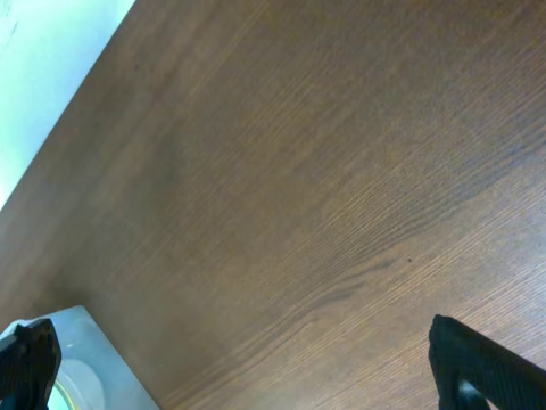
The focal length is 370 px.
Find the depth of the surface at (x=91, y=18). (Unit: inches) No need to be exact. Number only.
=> 16
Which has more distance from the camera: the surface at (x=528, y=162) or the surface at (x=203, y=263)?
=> surface at (x=203, y=263)
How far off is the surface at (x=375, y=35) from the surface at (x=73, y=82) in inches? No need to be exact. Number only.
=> 15
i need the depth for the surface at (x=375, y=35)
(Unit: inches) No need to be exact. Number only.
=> 14
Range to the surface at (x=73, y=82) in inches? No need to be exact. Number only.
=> 18
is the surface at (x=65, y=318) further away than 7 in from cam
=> yes
